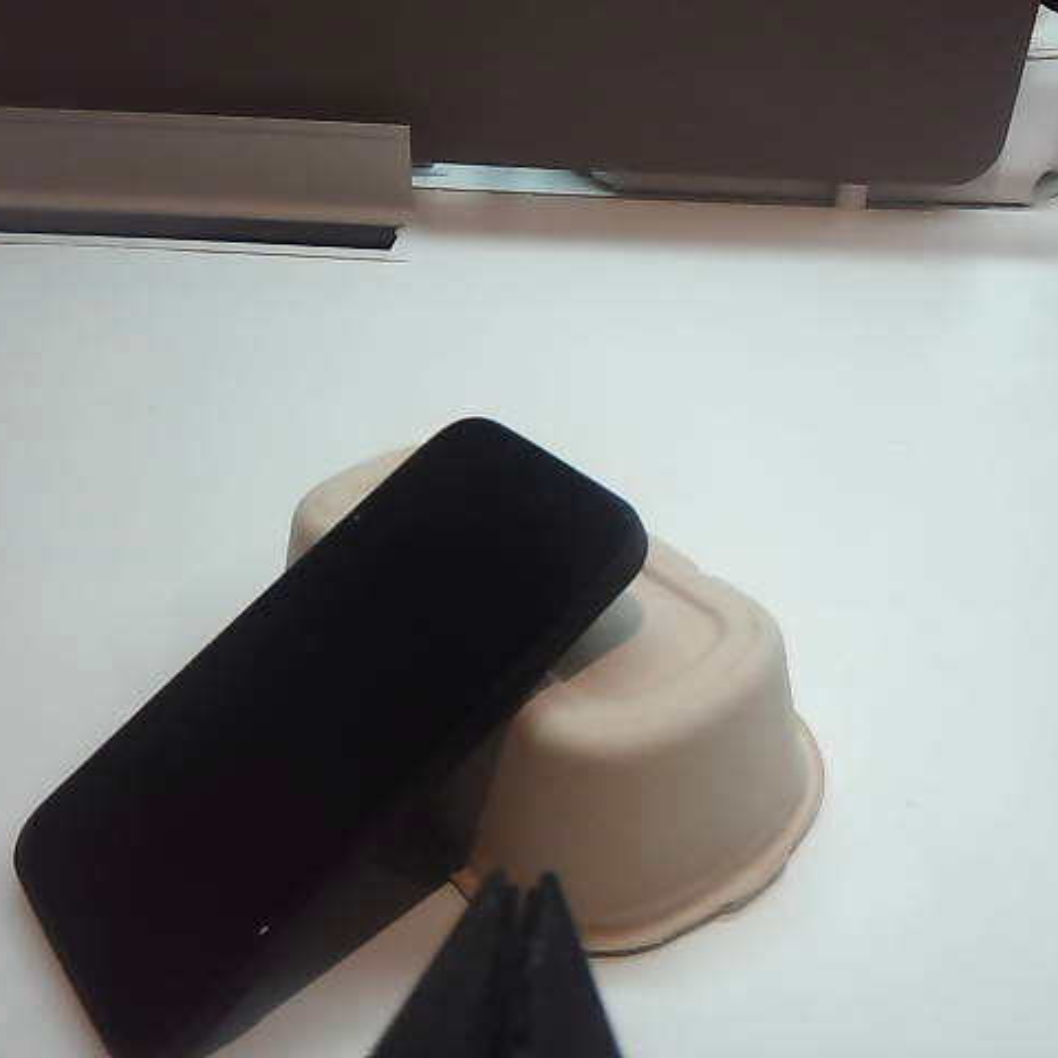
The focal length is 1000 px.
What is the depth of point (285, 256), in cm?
62.2
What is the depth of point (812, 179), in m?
0.756
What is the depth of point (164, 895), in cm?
22.2
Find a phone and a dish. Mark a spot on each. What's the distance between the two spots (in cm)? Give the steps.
Phone: pixel (333, 728), depth ~ 23.5 cm
Dish: pixel (673, 772), depth ~ 23.3 cm
Difference across the image ~ 8.0 cm
Depth difference = 23.5 - 23.3 = 0.2 cm
Total distance = sqrt(difference across the image**2 + depth difference**2) = sqrt(8.0**2 + 0.2**2) = 8.0 cm
